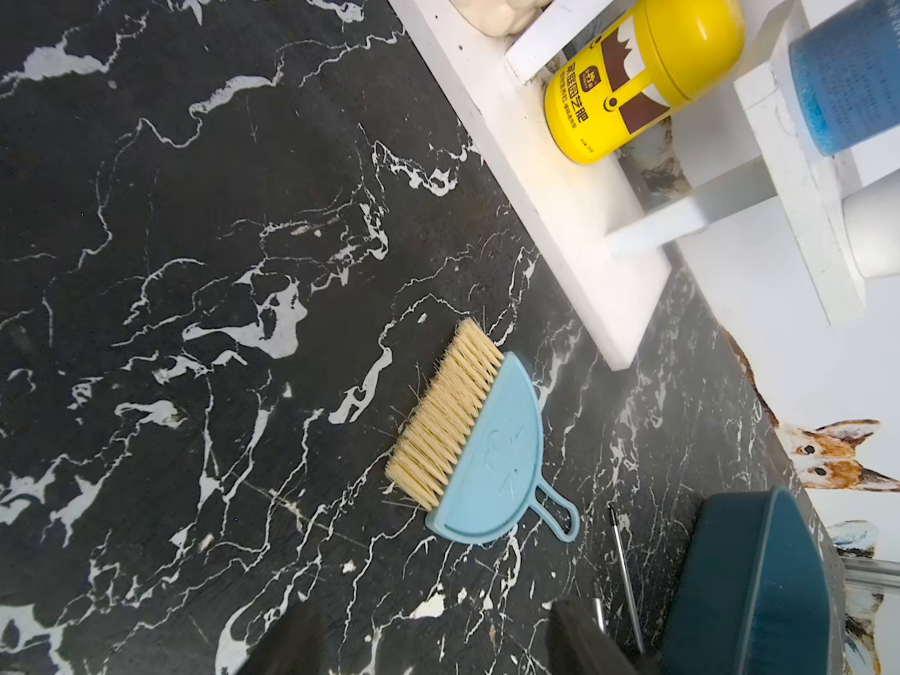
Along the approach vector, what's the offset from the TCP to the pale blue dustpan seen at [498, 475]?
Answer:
15.7 cm
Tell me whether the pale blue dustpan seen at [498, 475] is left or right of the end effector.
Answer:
Right
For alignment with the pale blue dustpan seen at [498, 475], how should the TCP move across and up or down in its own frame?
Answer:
Right by 3.7 cm, then down by 8.6 cm
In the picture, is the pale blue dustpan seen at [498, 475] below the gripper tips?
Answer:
No
